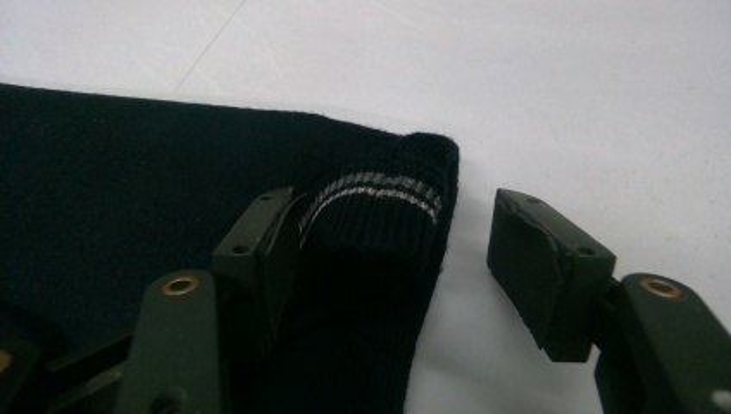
(1) Length of the straight line joining pixel [607, 304] and pixel [493, 125]? Measure in mm.
Solution: 120 millimetres
(2) Tell me the distance between pixel [543, 138] and pixel [231, 206]. Measure in mm.
Solution: 139 millimetres
(3) Is pixel [493, 125] at less than 73 millimetres from the camera? Yes or no?
Solution: No
(4) Which is the far one, pixel [543, 138] or pixel [452, 395]?
Solution: Pixel [543, 138]
(5) Are the camera and pixel [607, 304] separated by more than 50 millimetres? Yes or no?
Solution: Yes
